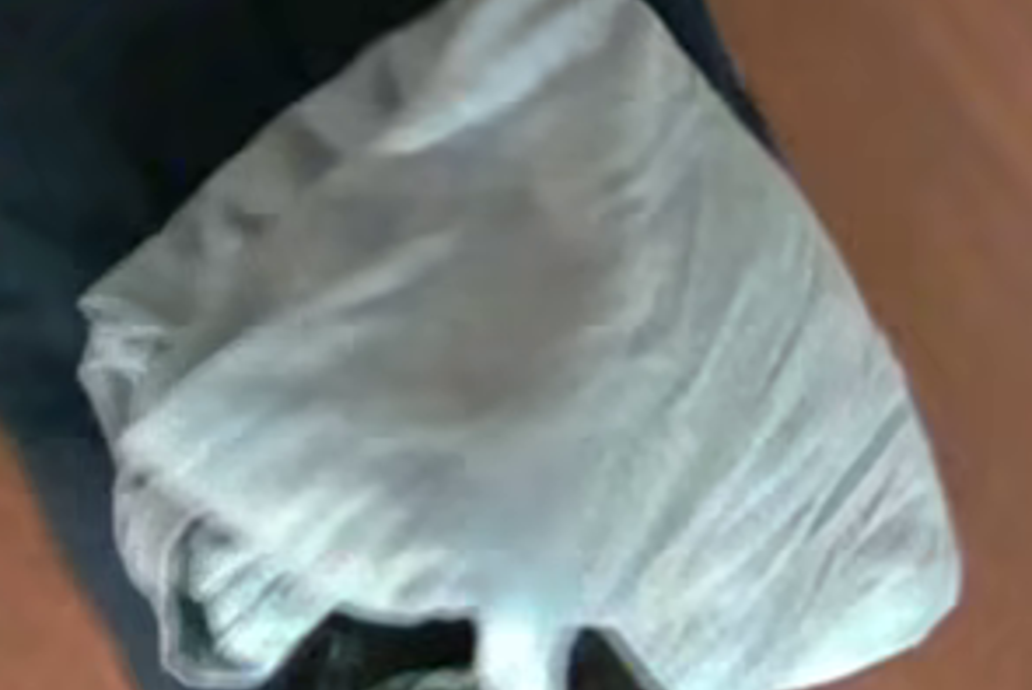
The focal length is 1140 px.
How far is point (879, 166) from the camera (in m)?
0.411
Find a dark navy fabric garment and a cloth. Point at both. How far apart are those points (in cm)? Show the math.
Dark navy fabric garment: pixel (40, 78), depth ≈ 27.6 cm
Cloth: pixel (502, 390), depth ≈ 26.3 cm
Difference in the image plane ≈ 13.4 cm
Depth difference = 27.6 - 26.3 = 1.3 cm
Straight-line distance = √(difference in the image plane² + depth difference²) = √(13.4² + 1.3²) = 13.5 cm
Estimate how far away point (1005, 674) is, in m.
0.402
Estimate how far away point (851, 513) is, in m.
0.284
